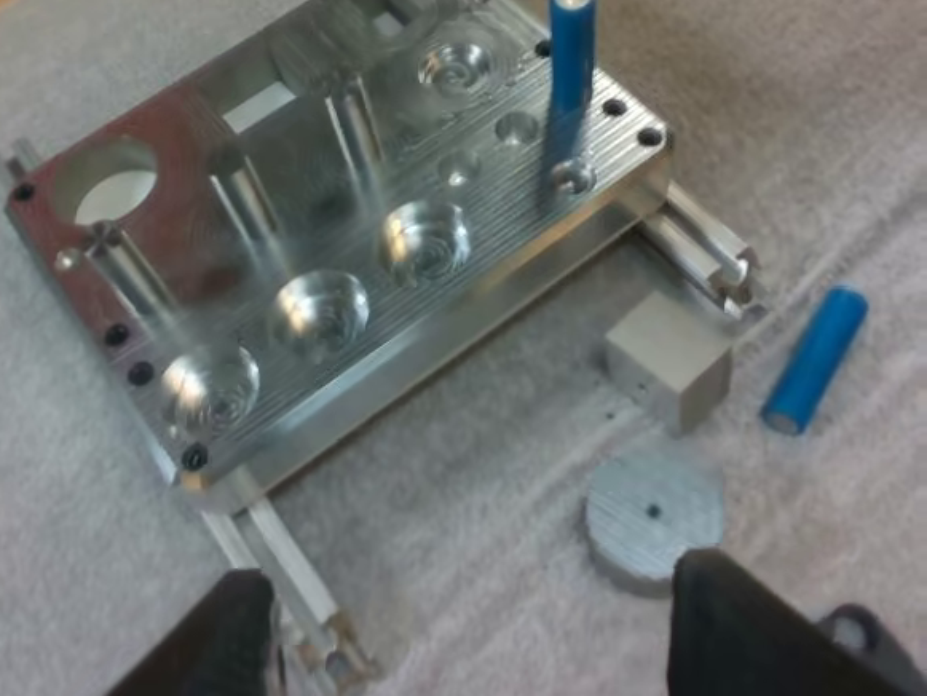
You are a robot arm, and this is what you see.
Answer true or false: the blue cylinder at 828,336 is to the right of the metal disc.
true
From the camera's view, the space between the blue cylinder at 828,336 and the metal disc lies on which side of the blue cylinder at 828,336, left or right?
left
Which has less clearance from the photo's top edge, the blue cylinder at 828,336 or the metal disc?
the blue cylinder
